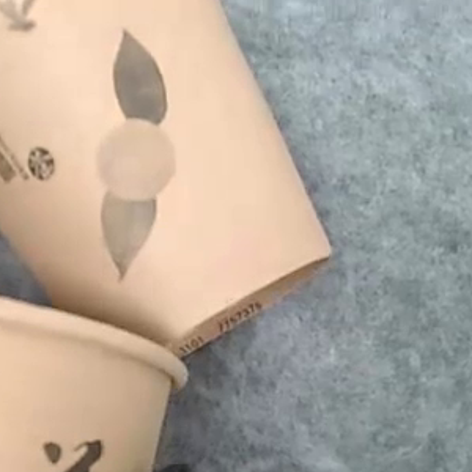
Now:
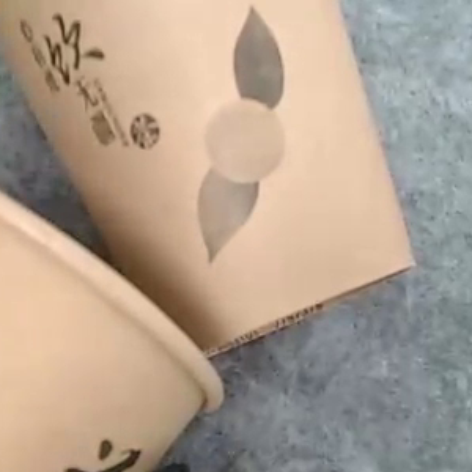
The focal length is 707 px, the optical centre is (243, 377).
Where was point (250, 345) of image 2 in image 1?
[198, 353]
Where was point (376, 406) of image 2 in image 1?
[330, 395]
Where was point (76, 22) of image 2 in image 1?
out of view
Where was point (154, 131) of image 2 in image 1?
[50, 162]
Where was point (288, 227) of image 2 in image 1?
[191, 237]
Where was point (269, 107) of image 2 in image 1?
[155, 124]
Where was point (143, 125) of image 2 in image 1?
[39, 158]
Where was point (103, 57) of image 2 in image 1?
out of view
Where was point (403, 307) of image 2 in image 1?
[346, 293]
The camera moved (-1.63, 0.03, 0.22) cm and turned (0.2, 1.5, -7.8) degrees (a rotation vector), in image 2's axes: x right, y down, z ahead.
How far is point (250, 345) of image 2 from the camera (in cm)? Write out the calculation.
In image 1: (198, 353)
Lens distortion: small
Corrected for the turn = (198, 353) rotated by (-0.2, -1.5, 7.8) degrees = (183, 348)
Shift in x = 183 - 250 = -67 px
Pixels from centre = 183 - 243 = -60 px
Depth = (focal length * move right - pixels from centre * move ahead) / shift = (707 * (-1.63) - (-60) * 0.22) / (-67) = (-1152.41 - (-13.2)) / (-67) = -1139.21 / (-67) = 17.0 cm
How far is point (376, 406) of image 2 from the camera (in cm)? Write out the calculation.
In image 1: (330, 395)
Lens distortion: small
Corrected for the turn = (330, 395) rotated by (-0.2, -1.5, 7.8) degrees = (308, 408)
Shift in x = 308 - 376 = -68 px
Pixels from centre = 308 - 243 = 65 px
Depth = (focal length * move right - pixels from centre * move ahead) / shift = (707 * (-1.63) - 65 * 0.22) / (-68) = (-1152.41 - 14.3) / (-68) = -1166.71 / (-68) = 17.2 cm
